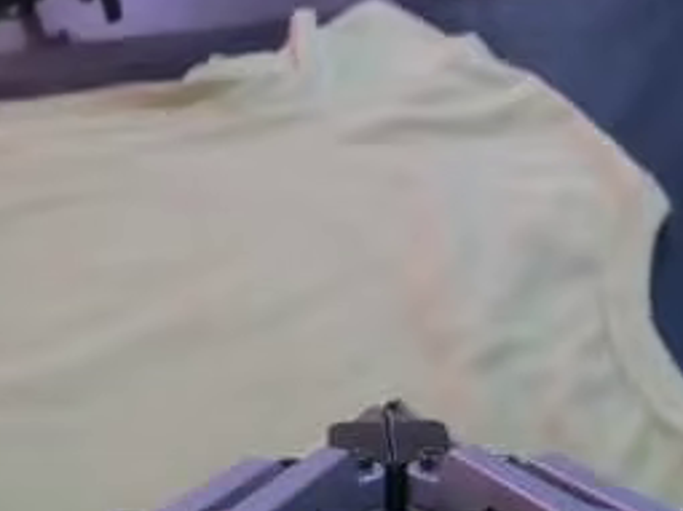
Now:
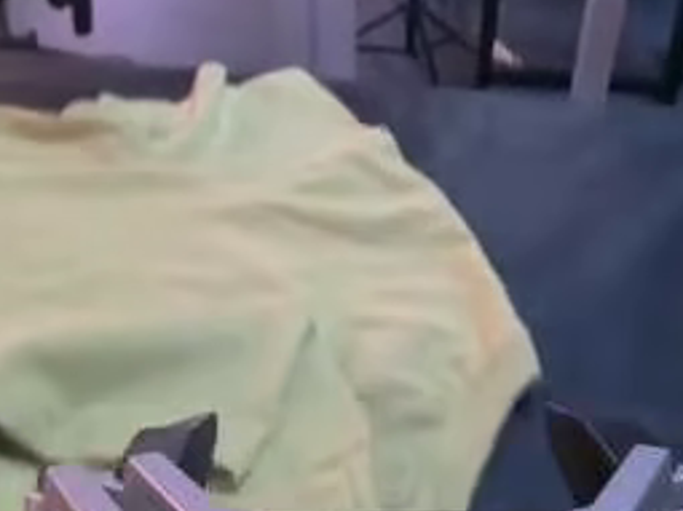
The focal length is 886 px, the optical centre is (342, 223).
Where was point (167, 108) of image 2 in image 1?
[271, 56]
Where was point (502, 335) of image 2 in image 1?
[626, 186]
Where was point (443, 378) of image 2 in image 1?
[584, 229]
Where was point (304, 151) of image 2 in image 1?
[403, 70]
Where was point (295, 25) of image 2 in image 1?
out of view
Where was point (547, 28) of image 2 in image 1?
out of view
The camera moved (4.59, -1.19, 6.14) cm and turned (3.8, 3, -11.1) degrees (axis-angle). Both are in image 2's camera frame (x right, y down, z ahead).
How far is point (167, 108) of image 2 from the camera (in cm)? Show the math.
Same point in image 1: (271, 56)
Lens distortion: small
Without the rotation = (271, 56) rotated by (-3.8, -3, 11.1) degrees = (253, 100)
Shift in x = 253 − 167 = 86 px
Pixels from centre = 253 − 342 = -89 px
Depth = (focal length × move right − pixels from centre × move ahead) ÷ shift = (886 × 4.59 − (-89) × 6.14) ÷ 86 = (4066.74 − (-546.46)) ÷ 86 = 4613.2 ÷ 86 = 53.6 cm
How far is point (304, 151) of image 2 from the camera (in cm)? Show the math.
Same point in image 1: (403, 70)
Lens distortion: small
Without the rotation = (403, 70) rotated by (-3.8, -3, 11.1) degrees = (379, 140)
Shift in x = 379 − 304 = 75 px
Pixels from centre = 379 − 342 = 37 px
Depth = (focal length × move right − pixels from centre × move ahead) ÷ shift = (886 × 4.59 − 37 × 6.14) ÷ 75 = (4066.74 − 227.18) ÷ 75 = 3839.56 ÷ 75 = 51.2 cm
